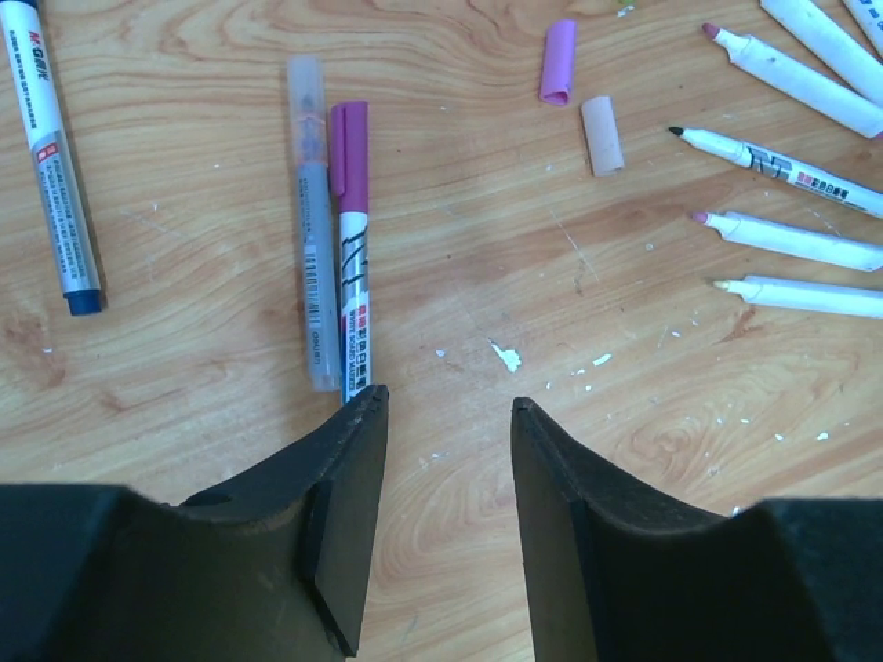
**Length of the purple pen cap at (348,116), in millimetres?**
39 mm.

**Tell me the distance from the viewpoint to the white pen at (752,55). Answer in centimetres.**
23.8 cm.

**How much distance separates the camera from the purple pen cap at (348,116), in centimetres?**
19.2 cm.

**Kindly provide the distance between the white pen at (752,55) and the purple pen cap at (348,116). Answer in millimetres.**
184 mm.

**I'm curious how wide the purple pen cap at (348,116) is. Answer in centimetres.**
1.3 cm.

